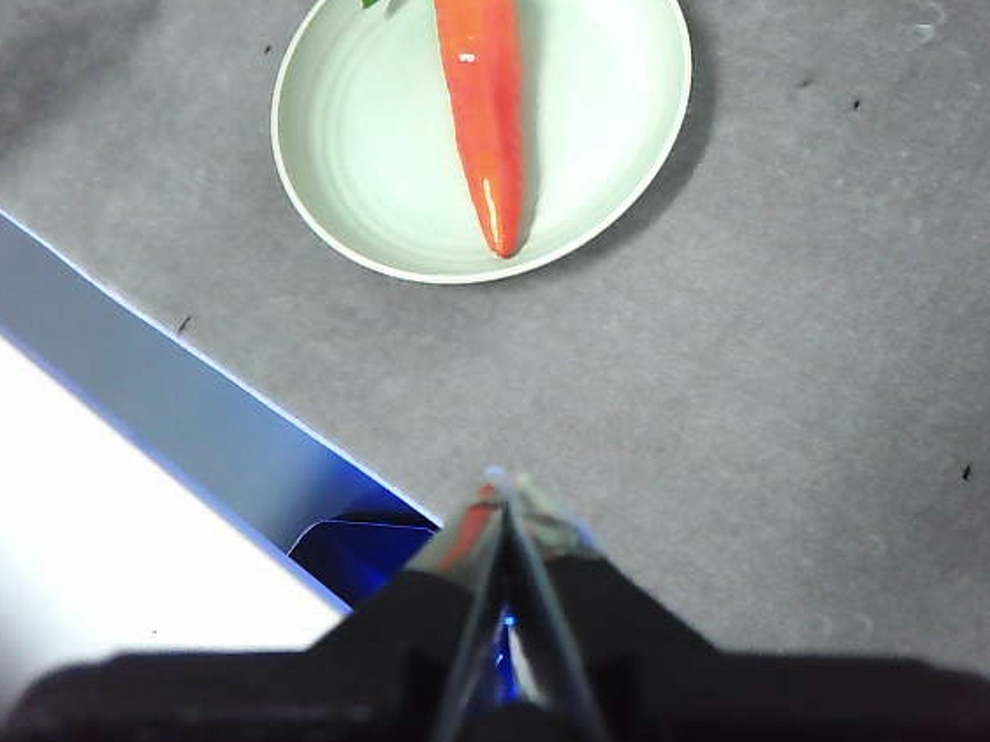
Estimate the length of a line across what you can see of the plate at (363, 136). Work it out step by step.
Physical size: about 19.7 cm
Opposite edges: (273, 103), (684, 103)
Size in pixels = 684 - 273 = 411 px
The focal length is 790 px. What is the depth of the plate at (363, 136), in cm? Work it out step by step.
Depth = focal length * physical size / size in pixels = 790 * 19.7 / 411 = 37.9 cm
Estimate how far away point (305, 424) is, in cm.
35.7
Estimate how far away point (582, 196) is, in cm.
36.2
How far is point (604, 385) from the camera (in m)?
0.339
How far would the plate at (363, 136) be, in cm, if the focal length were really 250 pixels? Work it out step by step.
Depth = focal length * physical size / size in pixels = 250 * 19.7 / 411 = 12.0 cm
